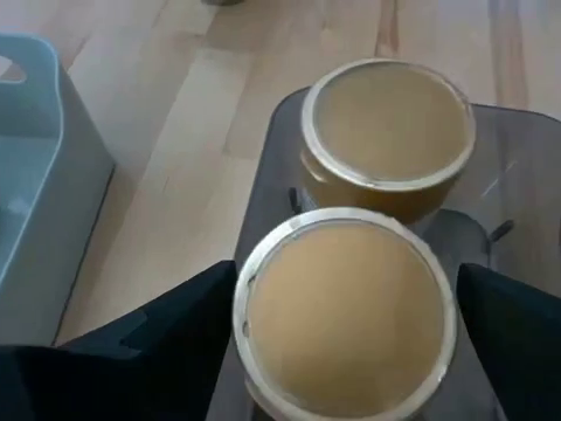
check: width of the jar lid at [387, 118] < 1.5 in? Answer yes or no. No
